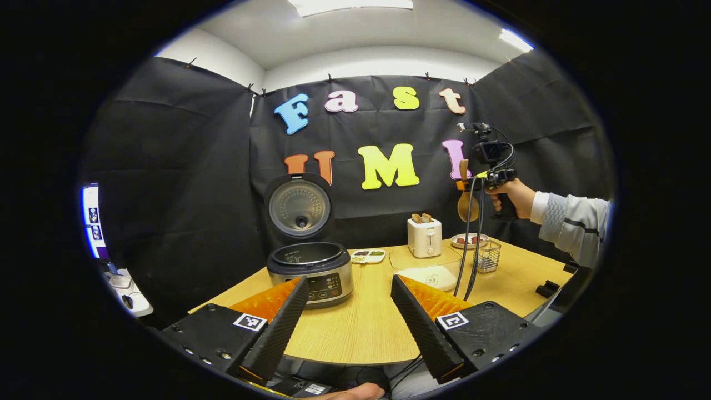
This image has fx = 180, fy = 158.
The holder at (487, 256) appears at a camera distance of sixteen inches.
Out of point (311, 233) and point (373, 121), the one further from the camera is point (373, 121).
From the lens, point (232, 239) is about thirty-two inches away.
